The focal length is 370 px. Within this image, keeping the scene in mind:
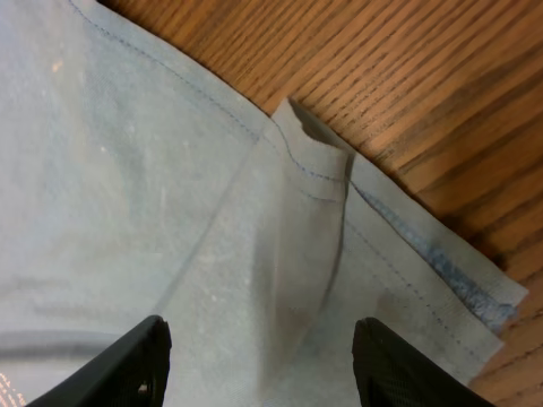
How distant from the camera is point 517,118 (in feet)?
0.373

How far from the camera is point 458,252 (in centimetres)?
12.2

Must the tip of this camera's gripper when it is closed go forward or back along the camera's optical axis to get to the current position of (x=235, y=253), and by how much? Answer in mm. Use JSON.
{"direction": "forward", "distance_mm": 57}

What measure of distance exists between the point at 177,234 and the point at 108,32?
0.095 metres

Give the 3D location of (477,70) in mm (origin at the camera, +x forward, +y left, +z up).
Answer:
(116, -65, 42)

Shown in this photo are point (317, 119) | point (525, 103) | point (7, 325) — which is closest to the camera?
point (525, 103)

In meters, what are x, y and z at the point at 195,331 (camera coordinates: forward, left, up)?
(0.164, 0.034, -0.058)

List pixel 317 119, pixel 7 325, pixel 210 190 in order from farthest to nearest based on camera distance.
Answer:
pixel 7 325 > pixel 210 190 > pixel 317 119

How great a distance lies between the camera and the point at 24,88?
0.188 metres

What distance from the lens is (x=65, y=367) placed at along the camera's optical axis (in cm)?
20.6

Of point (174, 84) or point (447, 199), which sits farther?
point (174, 84)

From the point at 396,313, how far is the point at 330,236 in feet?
0.115

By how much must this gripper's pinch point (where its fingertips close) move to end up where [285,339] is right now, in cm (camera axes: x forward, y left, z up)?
(5.4, -0.9, -2.1)

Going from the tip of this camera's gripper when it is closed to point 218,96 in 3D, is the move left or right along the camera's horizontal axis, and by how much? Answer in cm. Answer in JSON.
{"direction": "left", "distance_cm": 1.8}

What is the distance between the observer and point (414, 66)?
0.122 meters

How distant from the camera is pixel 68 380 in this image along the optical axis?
0.060m

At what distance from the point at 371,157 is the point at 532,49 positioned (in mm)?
56

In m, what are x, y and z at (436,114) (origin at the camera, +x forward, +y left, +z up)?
(0.122, -0.054, 0.029)

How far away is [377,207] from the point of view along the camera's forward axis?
0.429 ft

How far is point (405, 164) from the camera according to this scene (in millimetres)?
127

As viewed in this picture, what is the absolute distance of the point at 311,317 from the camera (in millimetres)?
144

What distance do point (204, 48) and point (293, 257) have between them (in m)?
0.092

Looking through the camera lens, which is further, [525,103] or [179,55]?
[179,55]

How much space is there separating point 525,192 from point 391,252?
0.044m

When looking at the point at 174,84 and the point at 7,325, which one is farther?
the point at 7,325

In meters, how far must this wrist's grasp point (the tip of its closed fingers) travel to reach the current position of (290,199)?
0.056

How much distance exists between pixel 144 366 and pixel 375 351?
0.166 feet
